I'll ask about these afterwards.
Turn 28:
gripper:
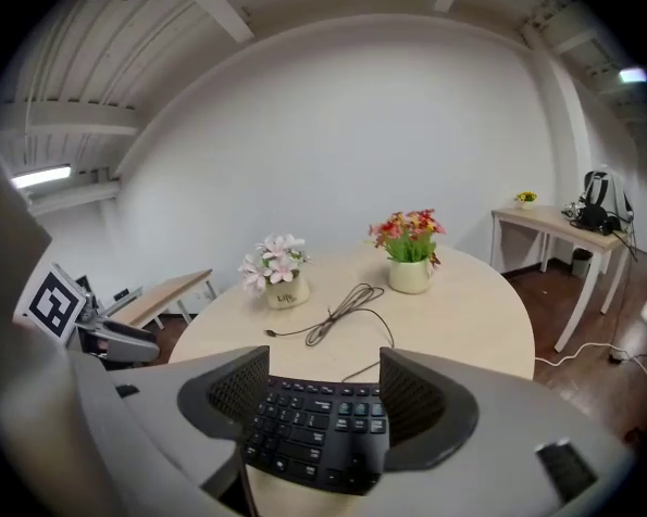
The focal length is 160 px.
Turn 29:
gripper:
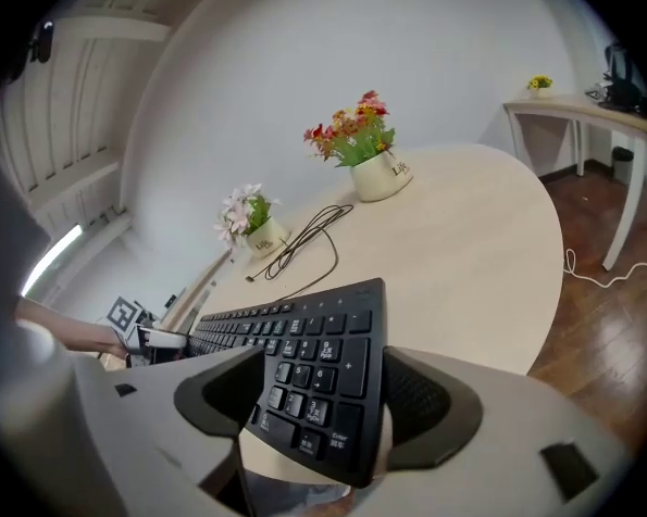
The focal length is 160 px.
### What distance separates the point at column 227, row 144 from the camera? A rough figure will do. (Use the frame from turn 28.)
1143 mm.

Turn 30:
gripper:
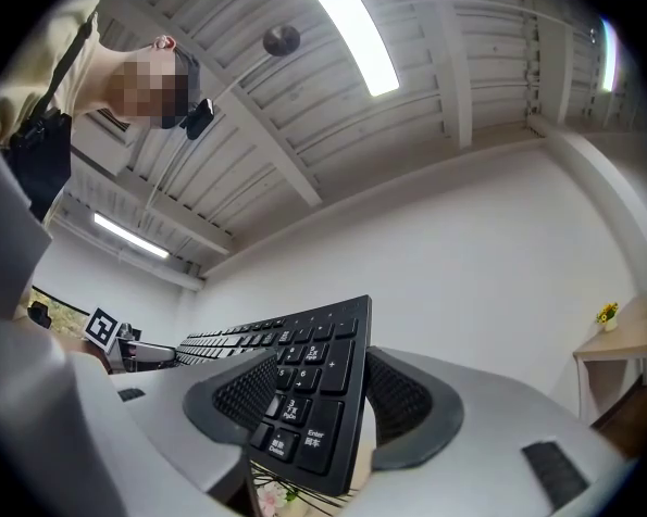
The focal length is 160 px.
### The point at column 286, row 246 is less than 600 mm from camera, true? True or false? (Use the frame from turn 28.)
true

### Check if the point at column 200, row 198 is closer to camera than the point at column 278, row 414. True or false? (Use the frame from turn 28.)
false

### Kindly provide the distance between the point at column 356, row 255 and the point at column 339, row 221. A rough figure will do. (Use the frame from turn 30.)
About 470 mm apart.

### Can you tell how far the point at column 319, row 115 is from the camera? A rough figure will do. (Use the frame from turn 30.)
That's 1253 mm.

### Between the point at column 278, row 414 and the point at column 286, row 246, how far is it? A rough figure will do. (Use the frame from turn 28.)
Best guess: 330 mm.

